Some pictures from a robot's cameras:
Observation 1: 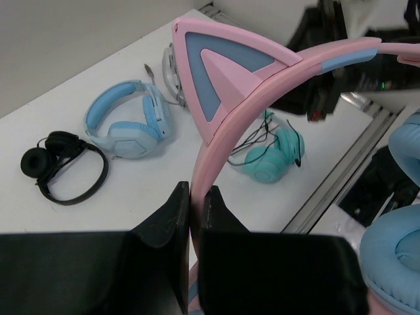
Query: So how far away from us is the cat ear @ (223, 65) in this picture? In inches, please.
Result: 4.0 in
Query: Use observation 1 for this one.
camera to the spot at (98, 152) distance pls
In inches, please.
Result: 23.4 in
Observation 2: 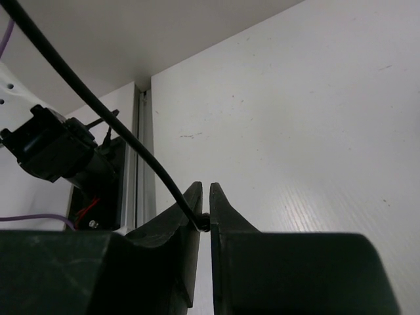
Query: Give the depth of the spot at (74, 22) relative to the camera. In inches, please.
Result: 19.8 in
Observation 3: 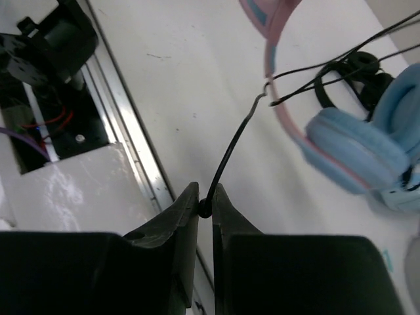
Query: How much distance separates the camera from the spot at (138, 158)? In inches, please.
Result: 15.1 in
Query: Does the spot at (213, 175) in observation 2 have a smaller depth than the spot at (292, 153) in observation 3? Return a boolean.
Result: true
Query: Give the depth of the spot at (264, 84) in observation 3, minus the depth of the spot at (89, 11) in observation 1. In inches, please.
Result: -6.5 in
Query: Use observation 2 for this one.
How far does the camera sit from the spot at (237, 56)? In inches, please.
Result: 20.6 in
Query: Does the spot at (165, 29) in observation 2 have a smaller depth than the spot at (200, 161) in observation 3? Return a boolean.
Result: false
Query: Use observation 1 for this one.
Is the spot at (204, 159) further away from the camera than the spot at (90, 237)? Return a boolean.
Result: true
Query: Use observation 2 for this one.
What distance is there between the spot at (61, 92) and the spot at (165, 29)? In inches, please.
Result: 11.4 in
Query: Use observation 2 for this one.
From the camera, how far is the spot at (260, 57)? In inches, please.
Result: 19.3 in
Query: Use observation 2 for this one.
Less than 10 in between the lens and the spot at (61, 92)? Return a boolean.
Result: false
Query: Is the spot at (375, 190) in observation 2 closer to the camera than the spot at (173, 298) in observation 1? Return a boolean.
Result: false
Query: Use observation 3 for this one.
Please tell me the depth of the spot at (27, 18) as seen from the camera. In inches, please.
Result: 9.2 in
